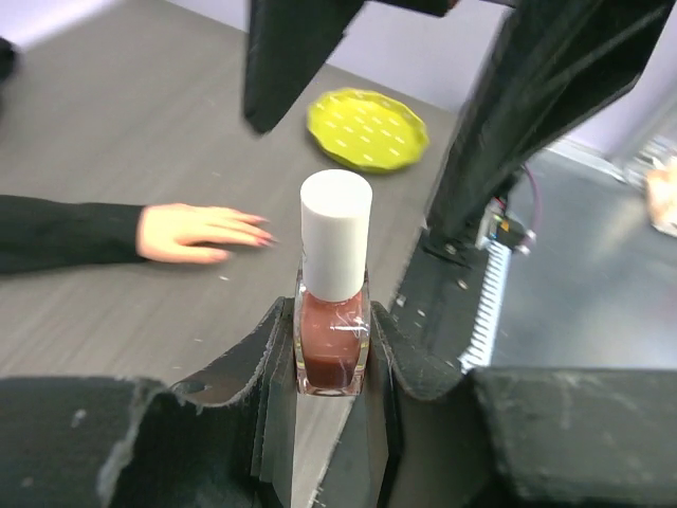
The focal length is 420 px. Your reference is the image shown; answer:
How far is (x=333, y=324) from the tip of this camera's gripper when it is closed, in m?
0.044

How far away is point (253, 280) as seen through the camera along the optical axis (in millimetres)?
485

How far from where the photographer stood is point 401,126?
0.702m

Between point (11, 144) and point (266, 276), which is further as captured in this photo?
point (11, 144)

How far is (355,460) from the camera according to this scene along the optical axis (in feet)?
1.277

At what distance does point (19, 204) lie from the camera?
1.411 ft

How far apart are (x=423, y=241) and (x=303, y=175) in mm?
198

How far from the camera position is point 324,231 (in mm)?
87

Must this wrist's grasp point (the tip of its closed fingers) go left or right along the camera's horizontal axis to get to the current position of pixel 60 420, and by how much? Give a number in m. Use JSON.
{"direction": "left", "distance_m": 0.018}

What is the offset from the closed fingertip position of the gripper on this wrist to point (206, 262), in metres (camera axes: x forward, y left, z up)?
(0.316, 0.145, 0.011)

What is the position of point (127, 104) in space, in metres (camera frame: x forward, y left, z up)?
(0.631, 0.325, 0.233)

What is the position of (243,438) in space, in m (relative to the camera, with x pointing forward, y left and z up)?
(0.064, 0.015, -0.028)

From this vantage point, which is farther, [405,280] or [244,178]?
[244,178]

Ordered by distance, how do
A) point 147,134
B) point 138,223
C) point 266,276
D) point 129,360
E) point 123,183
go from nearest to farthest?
point 129,360
point 138,223
point 266,276
point 123,183
point 147,134

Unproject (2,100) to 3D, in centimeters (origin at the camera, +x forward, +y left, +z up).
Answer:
(58.7, 48.1, 22.3)

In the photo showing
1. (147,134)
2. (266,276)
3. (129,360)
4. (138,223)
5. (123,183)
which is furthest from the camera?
(147,134)

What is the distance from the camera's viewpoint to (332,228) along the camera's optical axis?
0.086 m

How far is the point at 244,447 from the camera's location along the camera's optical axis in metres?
0.065

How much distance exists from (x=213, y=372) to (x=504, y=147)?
8.9 centimetres

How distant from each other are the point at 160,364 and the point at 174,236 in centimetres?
13.7

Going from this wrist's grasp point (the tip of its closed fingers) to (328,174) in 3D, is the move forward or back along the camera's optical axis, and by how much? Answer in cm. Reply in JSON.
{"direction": "back", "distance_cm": 5.9}

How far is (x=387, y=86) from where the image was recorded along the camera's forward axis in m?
0.818

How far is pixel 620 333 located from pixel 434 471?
60.2 cm

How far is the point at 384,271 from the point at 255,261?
0.528ft

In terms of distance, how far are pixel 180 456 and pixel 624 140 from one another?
0.904 meters

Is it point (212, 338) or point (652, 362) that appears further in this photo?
point (652, 362)

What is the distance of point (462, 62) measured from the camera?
0.743 metres
